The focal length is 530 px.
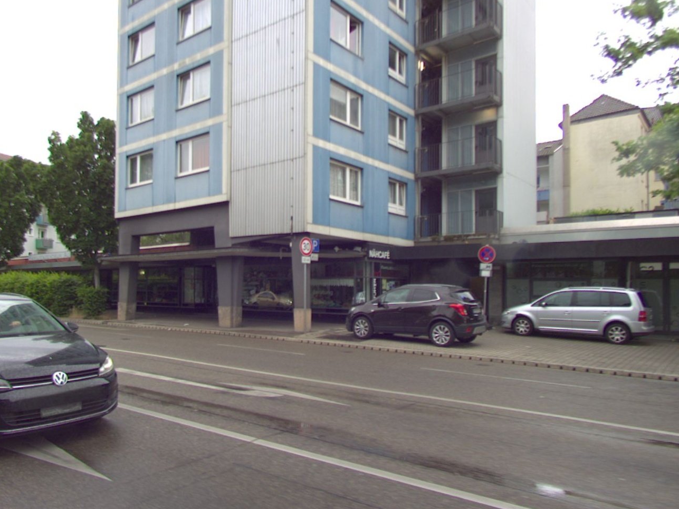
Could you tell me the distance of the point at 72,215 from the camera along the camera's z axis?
27.9m

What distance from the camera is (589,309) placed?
56.2ft

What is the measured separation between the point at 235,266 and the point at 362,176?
5.83m

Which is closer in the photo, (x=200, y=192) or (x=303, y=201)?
(x=303, y=201)

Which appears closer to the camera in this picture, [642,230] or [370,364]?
[370,364]

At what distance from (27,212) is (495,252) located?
3336cm

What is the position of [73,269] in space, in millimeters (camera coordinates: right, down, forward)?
(-16540, 874, 31102)

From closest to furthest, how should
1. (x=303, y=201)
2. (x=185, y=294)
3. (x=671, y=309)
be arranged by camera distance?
(x=303, y=201), (x=671, y=309), (x=185, y=294)

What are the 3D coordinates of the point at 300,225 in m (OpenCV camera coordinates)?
(-1.32, -0.94, 17.40)

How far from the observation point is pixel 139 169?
2288 cm

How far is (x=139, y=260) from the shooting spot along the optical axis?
22292 millimetres

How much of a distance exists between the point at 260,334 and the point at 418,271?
8.96 m

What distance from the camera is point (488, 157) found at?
2325 cm

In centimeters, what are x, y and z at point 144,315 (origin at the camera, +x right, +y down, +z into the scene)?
(-1103, 333, 2868)

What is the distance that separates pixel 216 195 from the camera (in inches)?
772

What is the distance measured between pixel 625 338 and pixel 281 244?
12.4 m

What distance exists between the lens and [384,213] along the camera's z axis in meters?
21.4

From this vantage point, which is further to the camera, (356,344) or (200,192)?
(200,192)

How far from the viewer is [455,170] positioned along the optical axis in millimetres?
22640

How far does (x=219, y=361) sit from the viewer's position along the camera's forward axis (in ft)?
34.5

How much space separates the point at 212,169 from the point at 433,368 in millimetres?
12488

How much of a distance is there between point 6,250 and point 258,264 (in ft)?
72.1

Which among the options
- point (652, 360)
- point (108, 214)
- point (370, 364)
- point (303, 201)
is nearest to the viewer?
point (370, 364)
